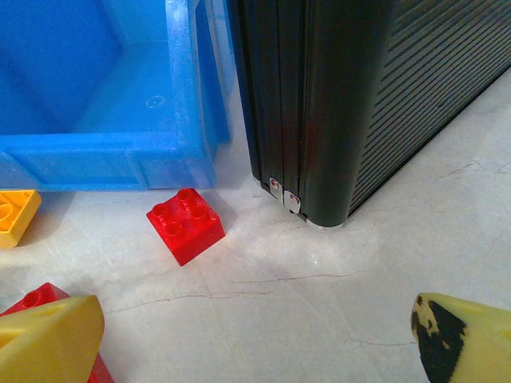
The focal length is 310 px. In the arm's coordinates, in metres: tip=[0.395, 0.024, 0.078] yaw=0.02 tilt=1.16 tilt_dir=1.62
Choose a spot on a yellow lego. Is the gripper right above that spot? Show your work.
Yellow lego: pixel (18, 203)
Where the gripper would land: (268, 361)
Gap right in the image: about -0.150 m
Gap up in the image: about 0.086 m
Image right, in the arm's axes = (cos(yaw), sin(yaw)) = (cos(0.02), sin(0.02)) = (1.000, 0.020)
Image up, in the arm's axes = (-sin(yaw), cos(yaw)) = (-0.020, 1.000)
Move = gap right * image right + gap up * image up = -0.150 * (1.000, 0.020) + 0.086 * (-0.020, 1.000) = (-0.152, 0.083) m
Goal = tip + move = (0.395, 0.024) + (-0.152, 0.083) = (0.243, 0.107) m
Length of the move = sqrt((-0.152)^2 + 0.083^2) = 0.173 m
Lined up (within 0.02 m)? 0.173 >= 0.02, so no
